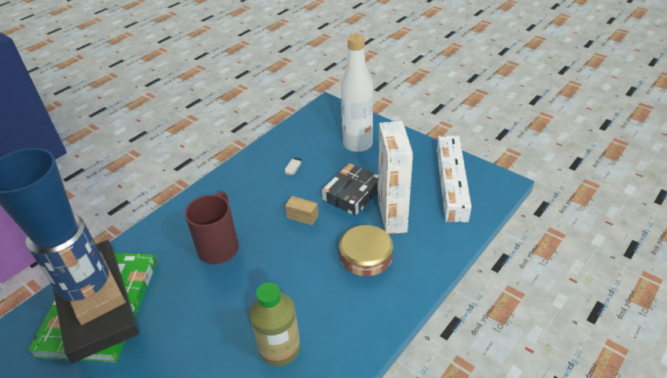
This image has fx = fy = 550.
Operator: Which is nearest the camera out of the cup at column 38, row 199 and the box at column 453, row 179?
Robot: cup
Operator: Which is farther out, pixel column 257, row 255 or the can at column 72, row 264?
Robot: pixel column 257, row 255
Operator: In this picture, how far from the camera is pixel column 452, row 310 (cm)? Roughly is fine.
Robot: 166
Operator: What distance is pixel column 447, row 172 from the camera at (cm)? Roughly is fine.
Robot: 98
